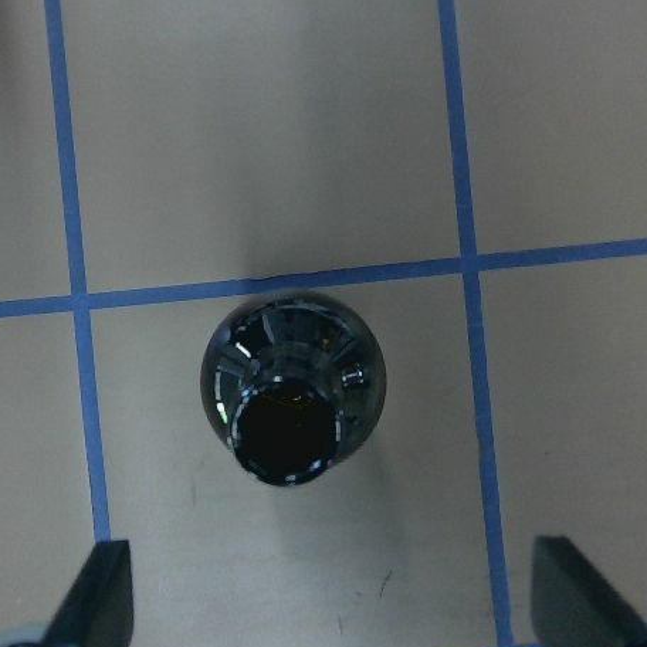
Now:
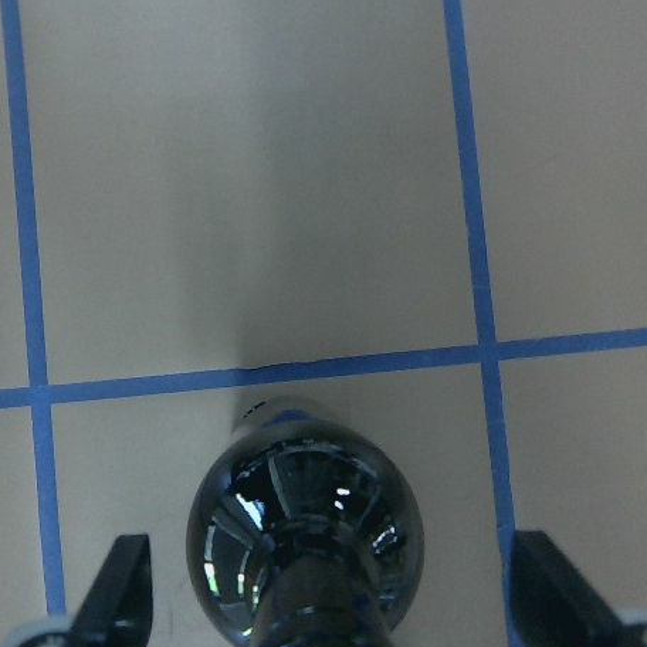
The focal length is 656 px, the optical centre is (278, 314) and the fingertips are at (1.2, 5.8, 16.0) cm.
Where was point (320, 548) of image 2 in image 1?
[300, 367]
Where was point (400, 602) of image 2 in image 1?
[365, 425]
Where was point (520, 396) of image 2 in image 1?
[497, 302]
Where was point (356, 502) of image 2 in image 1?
[334, 346]
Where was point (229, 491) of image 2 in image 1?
[229, 342]
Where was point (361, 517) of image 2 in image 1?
[336, 355]
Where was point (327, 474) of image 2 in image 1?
[311, 323]
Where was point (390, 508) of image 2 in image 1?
[360, 359]
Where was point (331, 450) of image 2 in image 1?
[317, 309]
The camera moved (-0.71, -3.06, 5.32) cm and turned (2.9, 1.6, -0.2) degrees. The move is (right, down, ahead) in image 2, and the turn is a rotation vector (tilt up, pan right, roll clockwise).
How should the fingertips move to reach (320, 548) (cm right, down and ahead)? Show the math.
Match in image 1: (300, 367)
Lens distortion: small
Corrected for the turn = (300, 367) rotated by (-2.9, -1.6, 0.2) degrees = (281, 401)
Shift in y = 401 − 548 = -147 px
Pixels from centre = 401 − 314 = 87 px
Depth = (focal length × move down − pixels from centre × move ahead) / shift = (656 × (-3.06) − 87 × 5.32) / (-147) = (-2007.36 − 462.84) / (-147) = -2470.2 / (-147) = 16.8 cm
Right of the camera = (x − centre x) × depth / focal length = (320 − 278) × 16.8 / 656 = 1.1 cm
Down from the camera = (y − centre y) × depth / focal length = (548 − 314) × 16.8 / 656 = 6.0 cm
Offset = (right, down, depth) − fingertips = (1.1, 6.0, 16.8) − (1.2, 5.8, 16.0) = (-0.1, 0.2, 0.8) cm
Between the fingers? maybe
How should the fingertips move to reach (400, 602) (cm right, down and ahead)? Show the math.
Match in image 1: (365, 425)
Lens distortion: small
Corrected for the turn = (365, 425) rotated by (-2.9, -1.6, 0.2) degrees = (347, 459)
Shift in y = 459 − 602 = -143 px
Pixels from centre = 459 − 314 = 145 px
Depth = (focal length × move down − pixels from centre × move ahead) / shift = (656 × (-3.06) − 145 × 5.32) / (-143) = (-2007.36 − 771.4) / (-143) = -2778.76 / (-143) = 19.4 cm
Right of the camera = (x − centre x) × depth / focal length = (400 − 278) × 19.4 / 656 = 3.6 cm
Down from the camera = (y − centre y) × depth / focal length = (602 − 314) × 19.4 / 656 = 8.5 cm
Offset = (right, down, depth) − fingertips = (3.6, 8.5, 19.4) − (1.2, 5.8, 16.0) = (2.4, 2.7, 3.4) cm
Between the fingers? no
